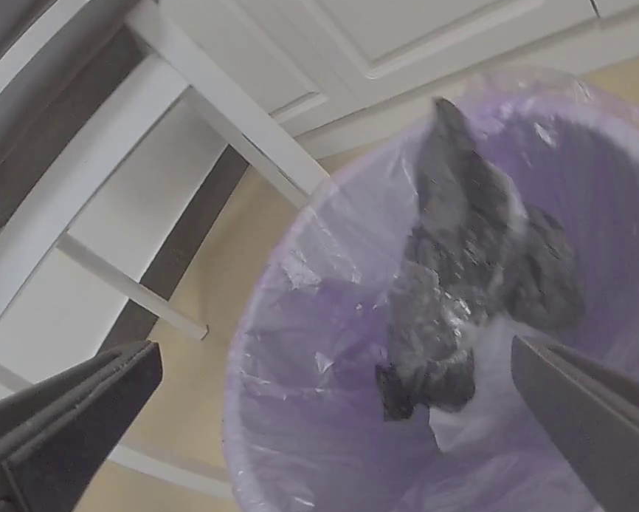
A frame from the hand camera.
From the viewpoint of this photo, the point at (126, 137) is 25.4 cm away.
Looking through the camera, the point at (18, 330) is about 75.4 cm away.
The distance from the camera to the point at (357, 24) is 49.0 cm.
Depth-wise, of the point at (133, 265) and the point at (224, 154), the nearer is the point at (133, 265).
Along the camera's viewing axis, the point at (267, 87) is 68.8 cm out.
Along the camera's viewing axis, the point at (254, 408) is 20.6 cm out.
The actual distance between the point at (267, 87) and the point at (126, 137) is close to 49.8 cm.
